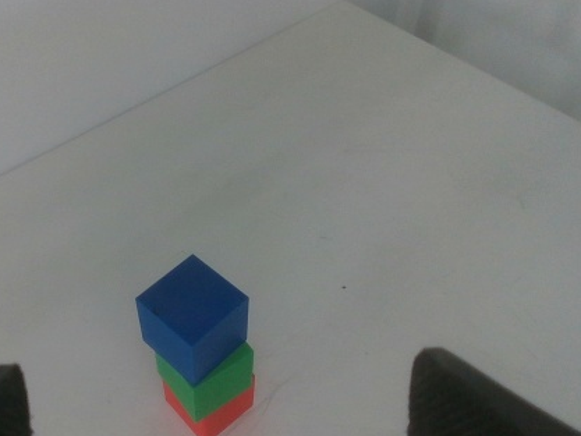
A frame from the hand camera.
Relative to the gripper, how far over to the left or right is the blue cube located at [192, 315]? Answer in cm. 1.0 cm to the left
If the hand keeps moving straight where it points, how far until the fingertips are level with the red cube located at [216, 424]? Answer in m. 0.283 m
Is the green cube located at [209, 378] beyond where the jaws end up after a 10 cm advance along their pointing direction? yes
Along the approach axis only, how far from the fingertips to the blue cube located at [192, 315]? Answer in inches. 9.2 in
